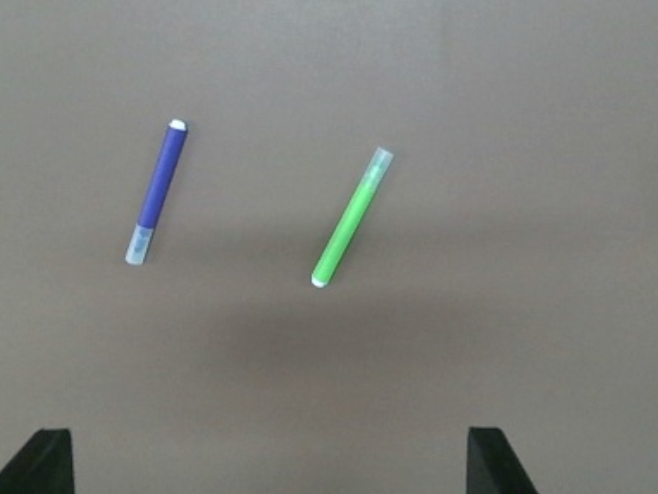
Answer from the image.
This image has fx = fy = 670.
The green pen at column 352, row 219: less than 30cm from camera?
no

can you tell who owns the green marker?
no, i can't tell who owns it from a photo.

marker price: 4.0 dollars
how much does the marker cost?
the marker costs 4.0 dollars.

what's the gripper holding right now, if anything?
nothing, it's empty

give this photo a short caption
two markers on a plain surface

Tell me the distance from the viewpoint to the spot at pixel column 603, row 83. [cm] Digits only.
54.6

